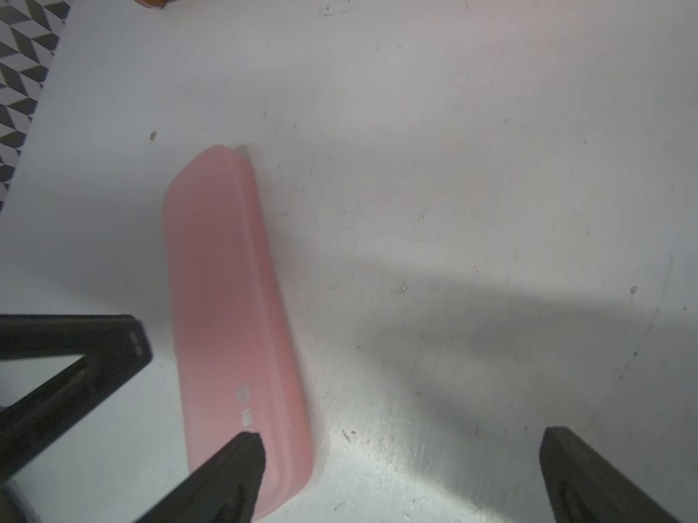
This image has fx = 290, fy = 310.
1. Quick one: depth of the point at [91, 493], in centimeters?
Roughly 22.4 cm
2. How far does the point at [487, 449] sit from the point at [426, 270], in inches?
Roughly 2.9 in
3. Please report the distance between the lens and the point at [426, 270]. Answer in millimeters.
Roughly 140 mm
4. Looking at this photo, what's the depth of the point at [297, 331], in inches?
Roughly 6.5 in
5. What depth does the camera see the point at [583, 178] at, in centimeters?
Roughly 11.7 cm
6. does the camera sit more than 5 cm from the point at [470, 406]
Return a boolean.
True
